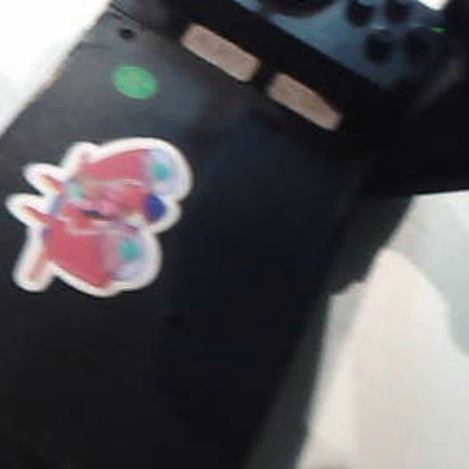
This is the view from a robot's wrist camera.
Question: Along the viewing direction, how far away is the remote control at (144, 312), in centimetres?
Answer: roughly 15.5 cm

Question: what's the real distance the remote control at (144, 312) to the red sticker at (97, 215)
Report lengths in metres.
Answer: roughly 0.024 m

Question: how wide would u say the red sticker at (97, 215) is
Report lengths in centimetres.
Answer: roughly 3.4 cm

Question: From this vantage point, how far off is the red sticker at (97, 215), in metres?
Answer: roughly 0.163 m

